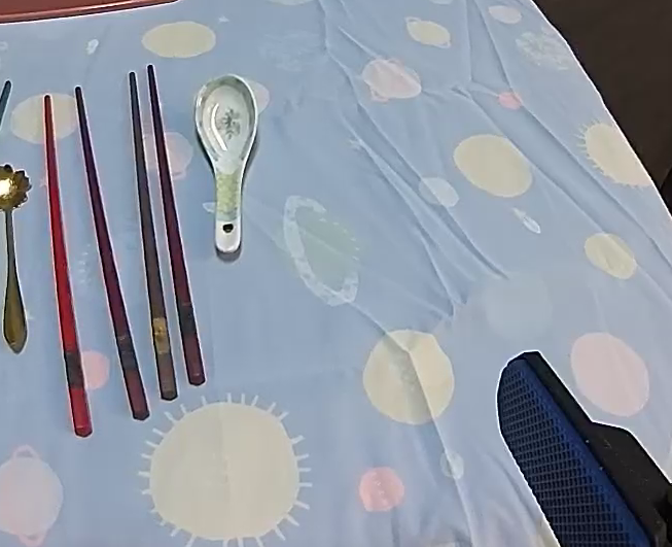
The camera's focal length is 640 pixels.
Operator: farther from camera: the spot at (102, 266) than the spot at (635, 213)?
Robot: nope
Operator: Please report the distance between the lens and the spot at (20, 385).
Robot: 10.1 inches
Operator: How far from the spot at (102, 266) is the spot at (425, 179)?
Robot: 7.3 inches
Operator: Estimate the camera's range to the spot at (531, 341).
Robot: 12.0 inches
